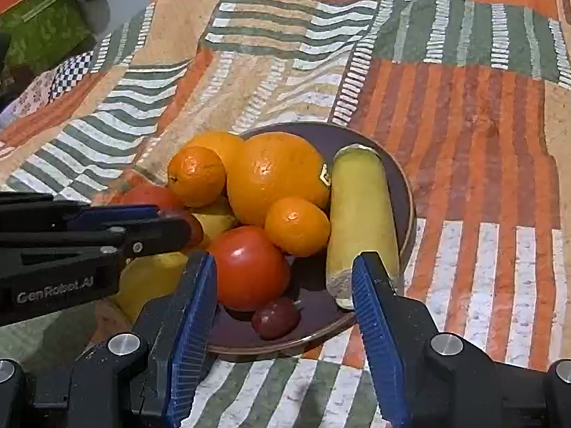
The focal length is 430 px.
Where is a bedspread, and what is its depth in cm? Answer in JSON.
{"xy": [566, 229], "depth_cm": 22.1}
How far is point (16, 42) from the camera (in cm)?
126.5
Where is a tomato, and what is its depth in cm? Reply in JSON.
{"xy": [253, 272], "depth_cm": 22.0}
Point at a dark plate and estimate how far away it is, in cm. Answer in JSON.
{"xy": [233, 337], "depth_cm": 22.1}
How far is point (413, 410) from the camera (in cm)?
6.3
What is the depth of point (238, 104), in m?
0.416
